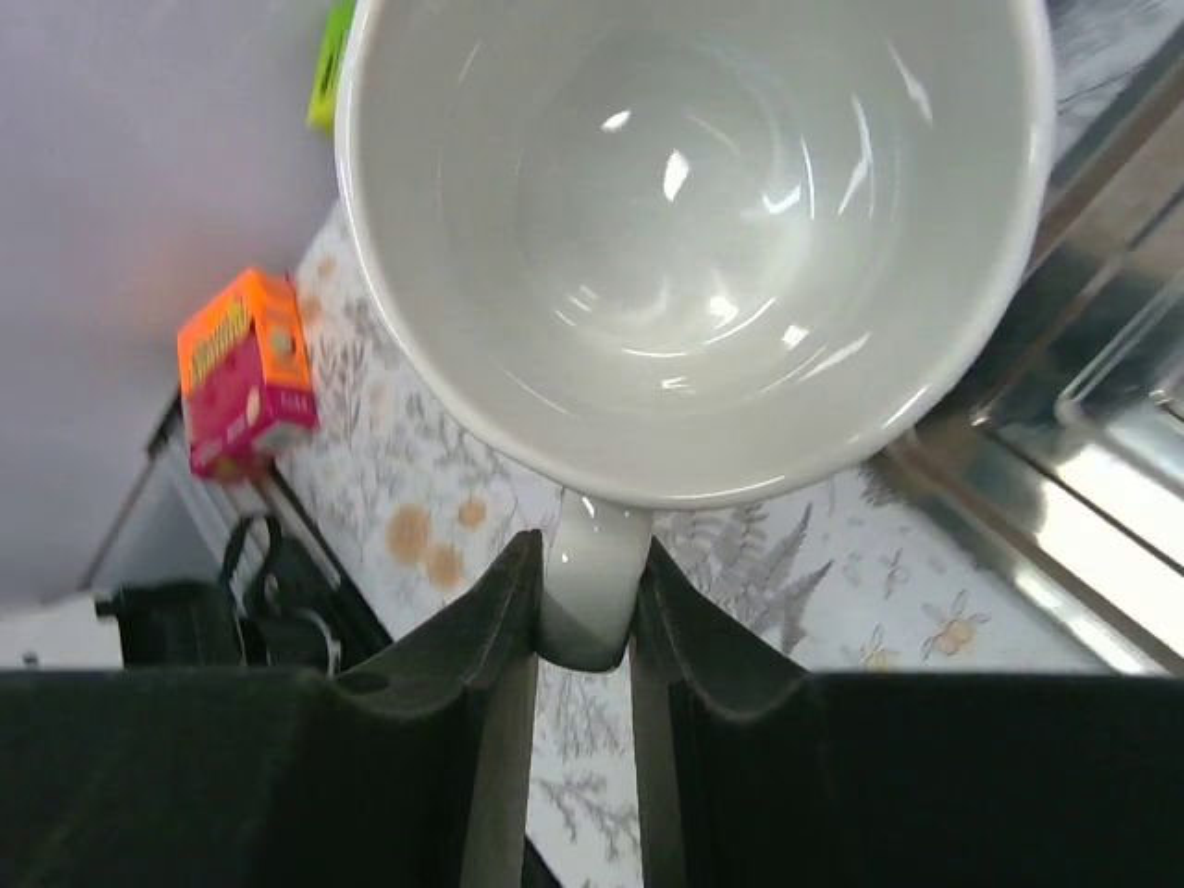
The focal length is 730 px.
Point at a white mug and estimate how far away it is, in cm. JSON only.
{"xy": [689, 248], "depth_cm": 12.1}
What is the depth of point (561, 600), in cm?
11.8
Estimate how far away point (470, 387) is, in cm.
10.0
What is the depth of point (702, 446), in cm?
10.6
